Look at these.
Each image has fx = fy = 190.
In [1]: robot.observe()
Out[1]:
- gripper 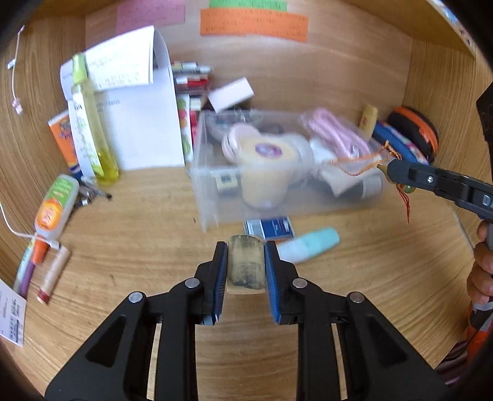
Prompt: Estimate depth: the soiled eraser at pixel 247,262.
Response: about 11.0 centimetres

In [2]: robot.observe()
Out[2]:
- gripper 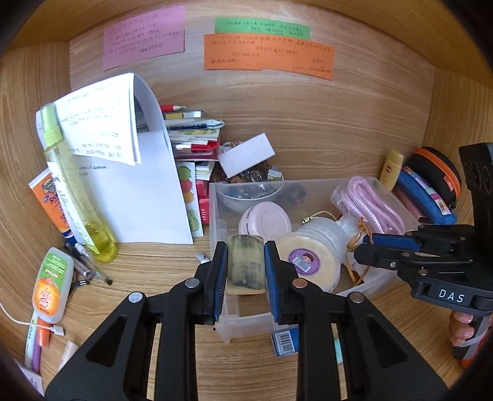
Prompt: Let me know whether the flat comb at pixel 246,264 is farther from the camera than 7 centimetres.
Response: yes

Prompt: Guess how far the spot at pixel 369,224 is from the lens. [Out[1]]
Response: about 20.8 centimetres

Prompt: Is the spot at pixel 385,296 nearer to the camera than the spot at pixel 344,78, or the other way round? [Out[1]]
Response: the spot at pixel 385,296

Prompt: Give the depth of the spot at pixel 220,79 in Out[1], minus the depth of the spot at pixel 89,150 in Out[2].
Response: 18.4 centimetres

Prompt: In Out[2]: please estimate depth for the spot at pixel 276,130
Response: about 29.9 centimetres

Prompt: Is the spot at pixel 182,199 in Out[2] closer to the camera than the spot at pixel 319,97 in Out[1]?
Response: yes

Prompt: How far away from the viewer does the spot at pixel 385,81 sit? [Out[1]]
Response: about 31.0 centimetres

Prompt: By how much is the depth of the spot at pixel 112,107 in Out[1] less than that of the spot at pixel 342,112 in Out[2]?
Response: 7.7 centimetres

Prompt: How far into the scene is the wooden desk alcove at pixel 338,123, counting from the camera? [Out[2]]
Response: about 29.7 centimetres

